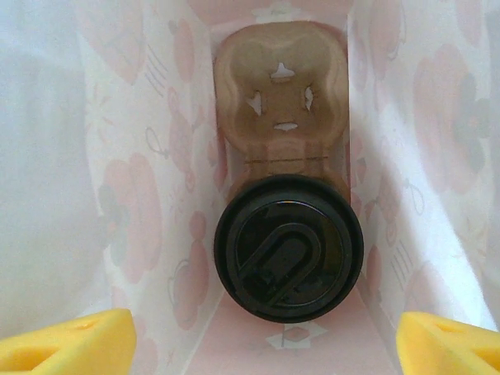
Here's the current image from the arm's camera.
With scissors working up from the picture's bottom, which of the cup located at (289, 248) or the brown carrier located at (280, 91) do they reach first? The cup
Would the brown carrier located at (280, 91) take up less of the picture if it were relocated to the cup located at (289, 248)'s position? No
